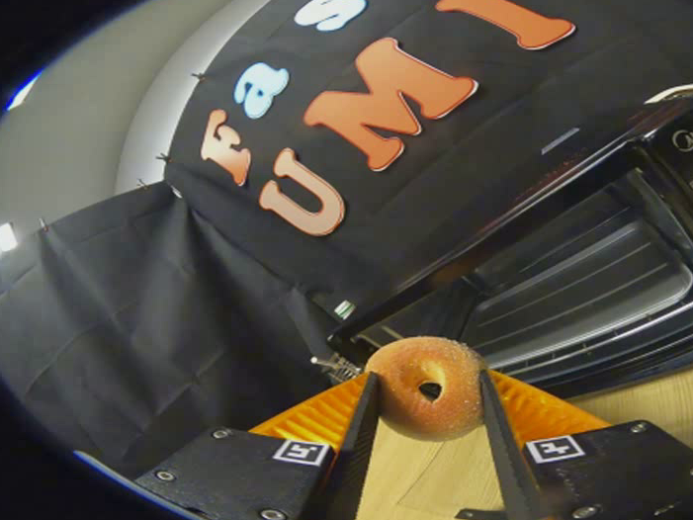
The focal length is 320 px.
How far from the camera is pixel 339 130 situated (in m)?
0.821

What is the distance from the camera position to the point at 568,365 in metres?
0.191

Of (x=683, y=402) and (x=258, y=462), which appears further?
(x=683, y=402)

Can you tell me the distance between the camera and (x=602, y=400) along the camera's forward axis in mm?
164

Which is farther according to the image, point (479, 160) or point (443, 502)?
point (479, 160)

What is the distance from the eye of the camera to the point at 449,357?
0.462ft

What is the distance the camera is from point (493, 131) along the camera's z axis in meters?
0.632

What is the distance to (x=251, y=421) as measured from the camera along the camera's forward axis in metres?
0.957

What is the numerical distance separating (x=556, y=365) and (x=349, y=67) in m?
0.843

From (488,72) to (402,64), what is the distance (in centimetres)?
20.5

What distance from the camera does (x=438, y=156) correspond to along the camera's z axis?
0.739 m

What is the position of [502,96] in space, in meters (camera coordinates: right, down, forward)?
(0.319, -0.425, 0.569)

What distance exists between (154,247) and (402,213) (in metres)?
1.024

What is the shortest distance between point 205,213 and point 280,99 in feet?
2.330

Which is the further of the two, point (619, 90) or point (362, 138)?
point (362, 138)

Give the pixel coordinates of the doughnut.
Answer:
(429, 387)

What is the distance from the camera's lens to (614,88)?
1.354ft

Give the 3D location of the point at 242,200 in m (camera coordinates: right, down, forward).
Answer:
(-0.403, -0.253, 1.170)
